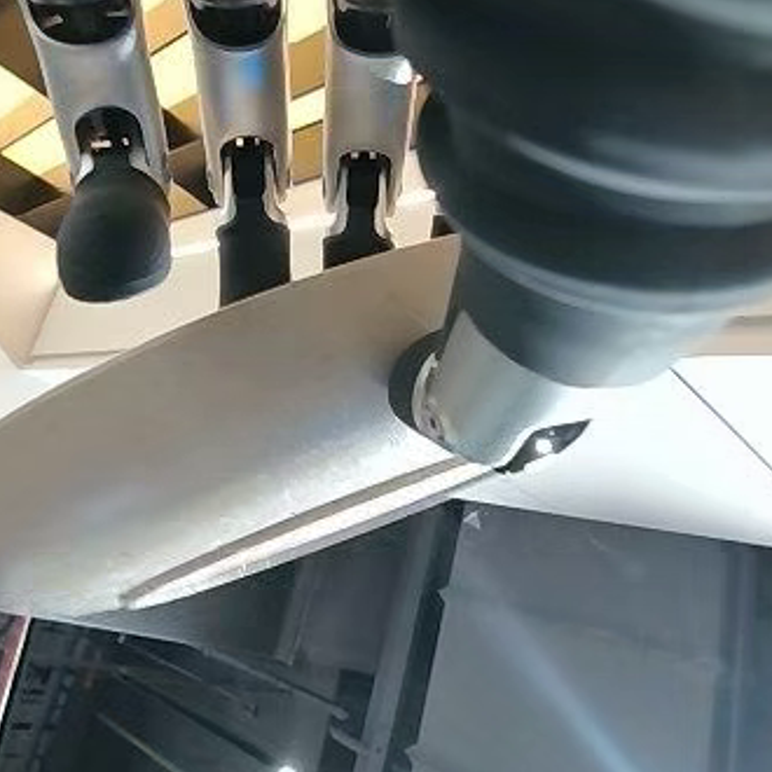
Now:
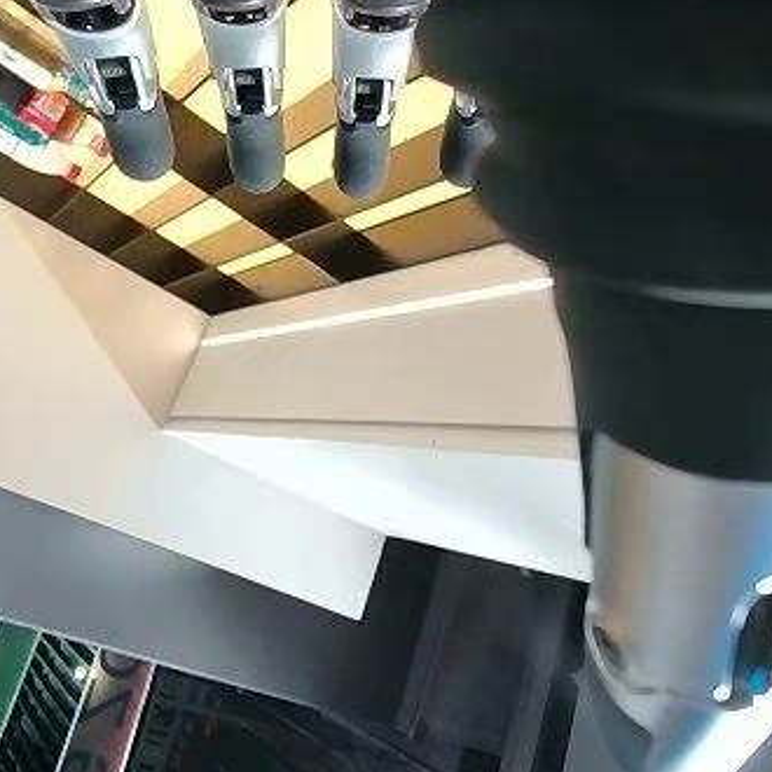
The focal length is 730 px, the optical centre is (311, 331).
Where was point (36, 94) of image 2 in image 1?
out of view
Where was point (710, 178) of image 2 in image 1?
on the gripper
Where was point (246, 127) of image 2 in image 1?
moved
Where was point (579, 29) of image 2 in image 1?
on the gripper
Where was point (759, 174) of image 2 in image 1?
on the gripper
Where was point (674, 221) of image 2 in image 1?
on the gripper
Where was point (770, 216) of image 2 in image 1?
on the gripper
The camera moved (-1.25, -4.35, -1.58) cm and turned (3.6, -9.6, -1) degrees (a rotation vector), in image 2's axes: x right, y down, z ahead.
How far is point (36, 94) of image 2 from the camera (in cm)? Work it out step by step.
Match in image 1: out of view, so can't triangulate
Depth ≈ 87.5 cm
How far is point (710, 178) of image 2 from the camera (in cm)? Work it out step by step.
Match in image 1: it moves with the camera, so can't triangulate
Depth ≈ 5.8 cm
